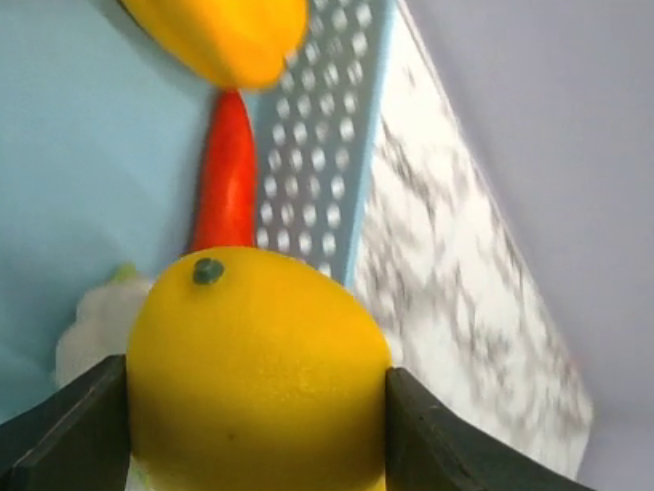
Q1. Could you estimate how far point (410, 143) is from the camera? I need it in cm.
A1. 50.0

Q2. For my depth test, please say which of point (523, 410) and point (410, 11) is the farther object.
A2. point (523, 410)

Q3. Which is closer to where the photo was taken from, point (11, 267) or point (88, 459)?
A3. point (88, 459)

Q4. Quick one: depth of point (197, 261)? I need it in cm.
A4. 13.1

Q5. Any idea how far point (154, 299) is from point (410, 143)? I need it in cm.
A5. 39.2

